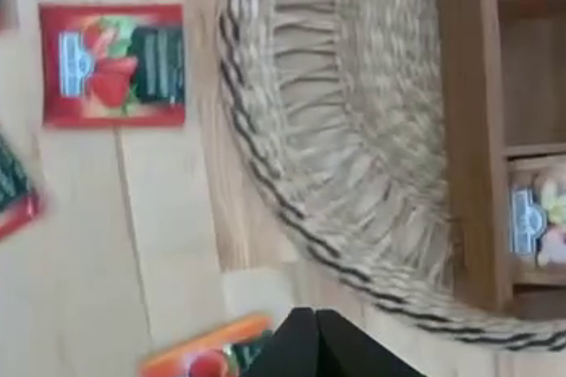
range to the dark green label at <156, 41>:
11 inches
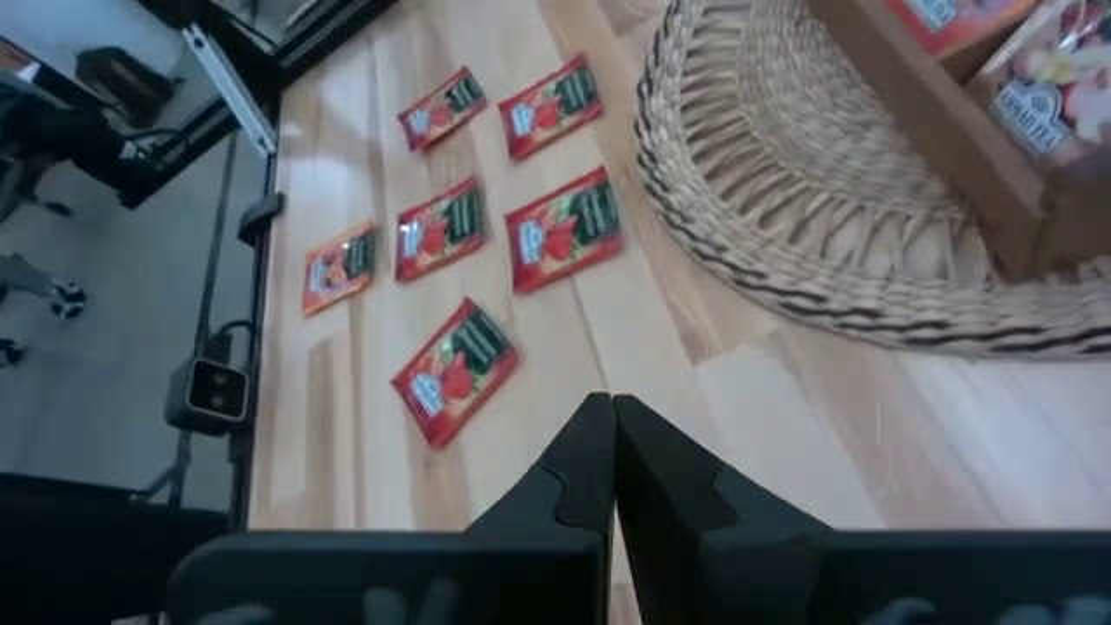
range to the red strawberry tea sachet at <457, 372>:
13 inches
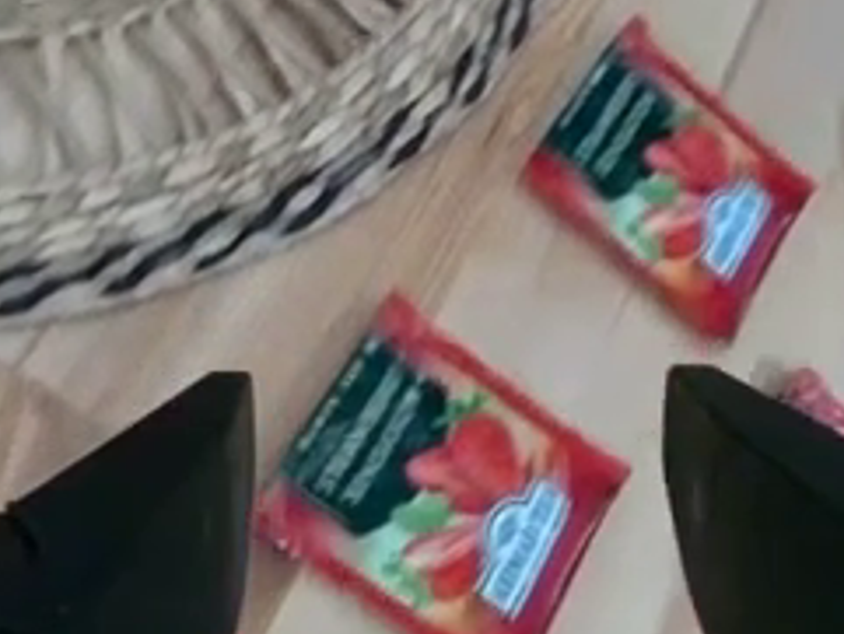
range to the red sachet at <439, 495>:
10 inches
